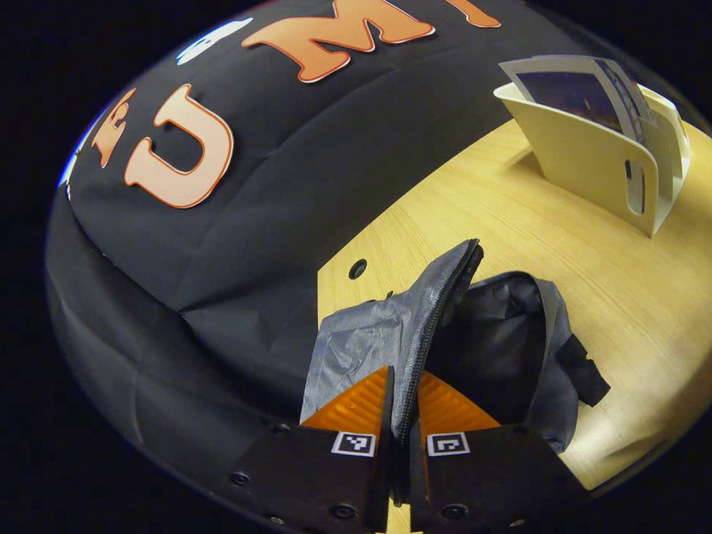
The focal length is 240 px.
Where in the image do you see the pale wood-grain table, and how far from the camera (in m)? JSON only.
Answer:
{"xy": [592, 274], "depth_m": 0.169}

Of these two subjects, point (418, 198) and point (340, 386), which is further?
point (418, 198)

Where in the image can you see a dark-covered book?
[576,93]

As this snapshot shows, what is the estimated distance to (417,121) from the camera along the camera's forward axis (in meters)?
0.46

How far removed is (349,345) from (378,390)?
0.26m

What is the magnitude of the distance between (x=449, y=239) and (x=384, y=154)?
30.0 centimetres

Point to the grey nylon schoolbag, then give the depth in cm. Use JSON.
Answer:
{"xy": [510, 342], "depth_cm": 19.0}

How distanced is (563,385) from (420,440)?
166 millimetres

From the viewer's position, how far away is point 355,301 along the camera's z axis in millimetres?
470

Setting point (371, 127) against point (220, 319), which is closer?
point (371, 127)

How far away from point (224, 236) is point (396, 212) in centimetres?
45.5

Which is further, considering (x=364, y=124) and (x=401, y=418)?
(x=364, y=124)

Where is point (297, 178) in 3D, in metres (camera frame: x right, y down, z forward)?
(-0.144, -0.231, 0.506)

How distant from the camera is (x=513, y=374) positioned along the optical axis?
0.547 feet

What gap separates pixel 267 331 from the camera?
30.97 inches

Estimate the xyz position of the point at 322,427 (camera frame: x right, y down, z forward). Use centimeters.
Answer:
(-1.7, 7.1, 7.3)

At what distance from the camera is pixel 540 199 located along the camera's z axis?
0.915 feet

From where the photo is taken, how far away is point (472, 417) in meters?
0.07

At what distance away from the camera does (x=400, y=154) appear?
1.690ft

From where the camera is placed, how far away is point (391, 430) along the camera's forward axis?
71 millimetres

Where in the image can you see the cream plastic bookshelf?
(592, 159)
